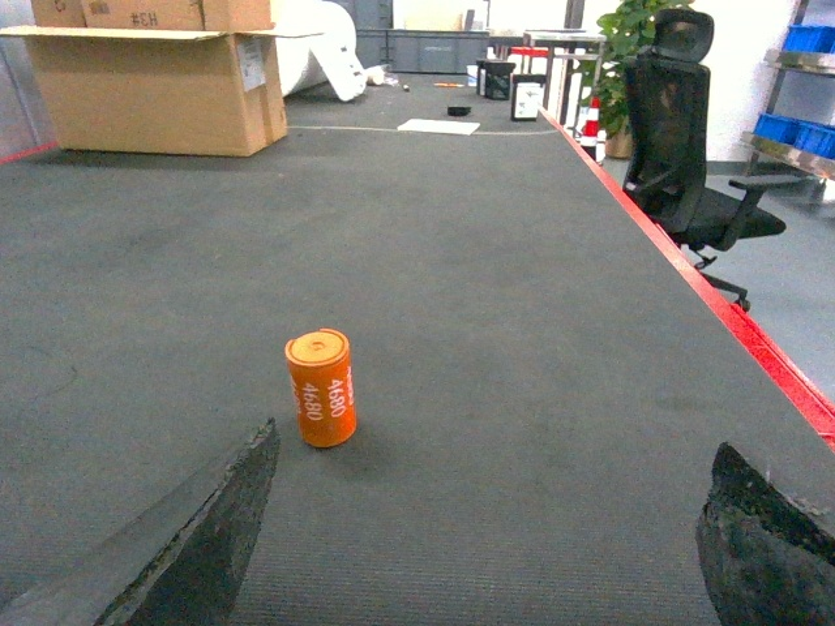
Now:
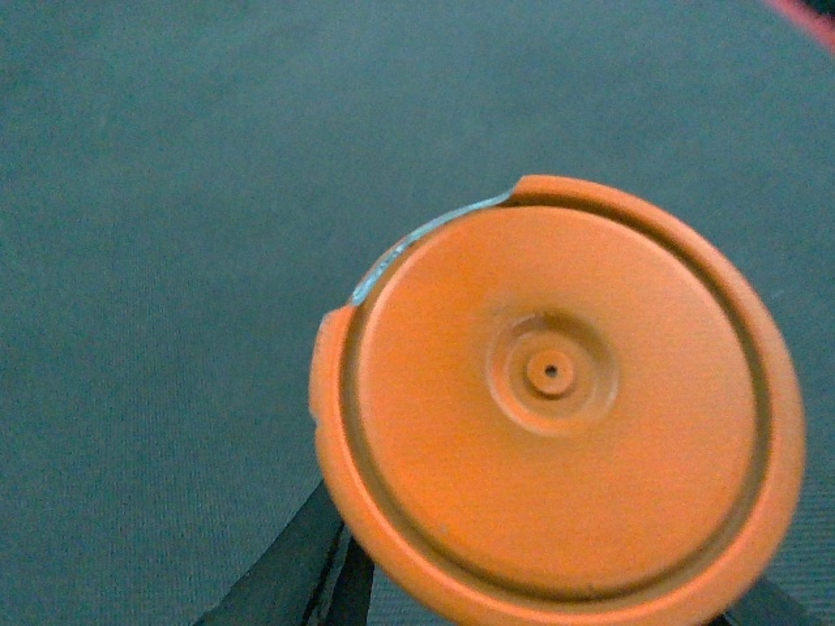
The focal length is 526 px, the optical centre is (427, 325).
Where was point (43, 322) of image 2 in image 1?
[170, 332]
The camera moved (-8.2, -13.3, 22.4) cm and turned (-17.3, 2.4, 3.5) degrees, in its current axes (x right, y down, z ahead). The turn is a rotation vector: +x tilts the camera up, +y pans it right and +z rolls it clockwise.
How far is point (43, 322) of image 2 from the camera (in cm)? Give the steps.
Same point in image 1: (170, 332)
Lens distortion: small
Without the rotation = (170, 332) rotated by (17.3, -2.4, -3.5) degrees = (127, 185)
Disparity in y = 185 - 322 = -137 px
Pixels from centre = 185 - 325 = -140 px
Depth = (focal length · move down - pixels from centre · move ahead) / disparity = (526 · (-13.3) - (-140) · 22.4) / (-137) = (-6995.8 - (-3136)) / (-137) = -3859.8 / (-137) = 28.2 cm
